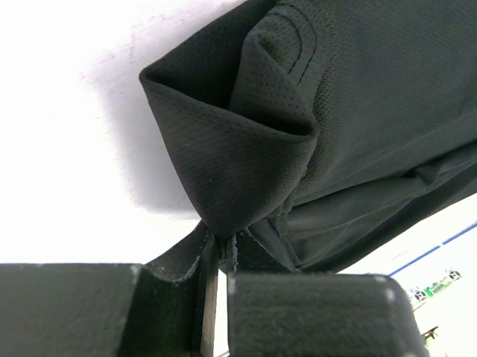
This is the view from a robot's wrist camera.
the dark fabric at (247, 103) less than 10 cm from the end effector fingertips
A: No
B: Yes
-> B: Yes
